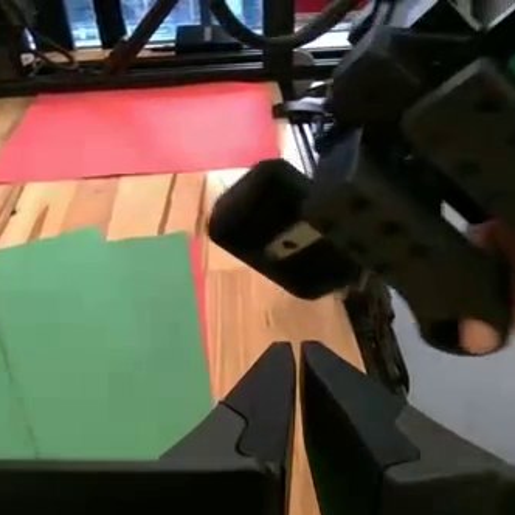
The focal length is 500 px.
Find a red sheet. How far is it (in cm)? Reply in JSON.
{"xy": [188, 129], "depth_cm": 59.9}
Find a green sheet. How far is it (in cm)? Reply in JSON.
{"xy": [19, 354], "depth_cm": 34.0}
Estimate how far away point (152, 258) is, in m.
0.417
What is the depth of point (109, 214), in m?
0.468
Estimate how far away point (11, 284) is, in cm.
39.6
